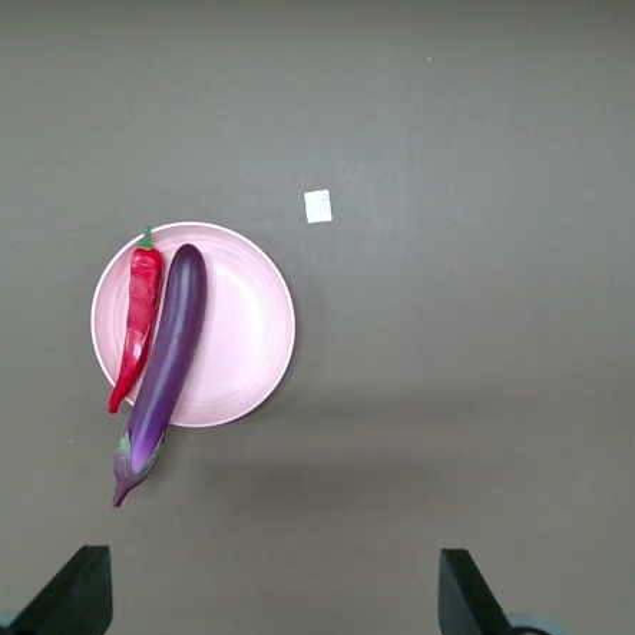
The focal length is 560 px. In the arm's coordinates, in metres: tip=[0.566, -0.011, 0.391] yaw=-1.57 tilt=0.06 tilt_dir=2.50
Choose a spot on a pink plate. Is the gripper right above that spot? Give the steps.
Pink plate: pixel (242, 354)
Where the gripper would land: (318, 356)
Error right in the image ≈ -0.074 m
Error up in the image ≈ 0.004 m
Image right, in the arm's axes = (cos(yaw), sin(yaw)) = (cos(-1.57), sin(-1.57)) = (0.001, -1.000)
Image up, in the arm's axes = (-sin(yaw), cos(yaw)) = (1.000, 0.001)
Move = error right * image right + error up * image up = -0.074 * (0.001, -1.000) + 0.004 * (1.000, 0.001) = (0.004, 0.074) m
New position = tip + move = (0.566, -0.011) + (0.004, 0.074) = (0.570, 0.063) m
Length of the move = sqrt(0.004^2 + 0.074^2) = 0.074 m
Lined up (within 0.02 m)? 0.074 >= 0.02, so no
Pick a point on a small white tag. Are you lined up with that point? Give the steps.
Small white tag: pixel (316, 199)
Where the gripper would land: (318, 356)
Error right in the image ≈ 0.000 m
Error up in the image ≈ 0.154 m
Image right, in the arm's axes = (cos(yaw), sin(yaw)) = (cos(-1.57), sin(-1.57)) = (0.001, -1.000)
Image up, in the arm's axes = (-sin(yaw), cos(yaw)) = (1.000, 0.001)
Move = error right * image right + error up * image up = 0.000 * (0.001, -1.000) + 0.154 * (1.000, 0.001) = (0.154, 0.000) m
New position = tip + move = (0.566, -0.011) + (0.154, 0.000) = (0.720, -0.011) m
Length of the move = sqrt(0.154^2 + 0.000^2) = 0.154 m
Lined up (within 0.02 m)? 0.154 >= 0.02, so no
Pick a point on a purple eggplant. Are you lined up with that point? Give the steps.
Purple eggplant: pixel (185, 290)
Where the gripper would land: (318, 356)
Error right in the image ≈ -0.117 m
Error up in the image ≈ 0.070 m
Image right, in the arm's axes = (cos(yaw), sin(yaw)) = (cos(-1.57), sin(-1.57)) = (0.001, -1.000)
Image up, in the arm's axes = (-sin(yaw), cos(yaw)) = (1.000, 0.001)
Move = error right * image right + error up * image up = -0.117 * (0.001, -1.000) + 0.070 * (1.000, 0.001) = (0.070, 0.117) m
New position = tip + move = (0.566, -0.011) + (0.070, 0.117) = (0.636, 0.106) m
Length of the move = sqrt(0.070^2 + 0.117^2) = 0.136 m
Lined up (within 0.02 m)? 0.136 >= 0.02, so no
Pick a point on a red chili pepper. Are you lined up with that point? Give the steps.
Red chili pepper: pixel (146, 258)
Where the gripper would land: (318, 356)
Error right in the image ≈ -0.156 m
Error up in the image ≈ 0.099 m
Image right, in the arm's axes = (cos(yaw), sin(yaw)) = (cos(-1.57), sin(-1.57)) = (0.001, -1.000)
Image up, in the arm's axes = (-sin(yaw), cos(yaw)) = (1.000, 0.001)
Move = error right * image right + error up * image up = -0.156 * (0.001, -1.000) + 0.099 * (1.000, 0.001) = (0.099, 0.156) m
New position = tip + move = (0.566, -0.011) + (0.099, 0.156) = (0.665, 0.145) m
Length of the move = sqrt(0.099^2 + 0.156^2) = 0.185 m
Lined up (within 0.02 m)? 0.185 >= 0.02, so no
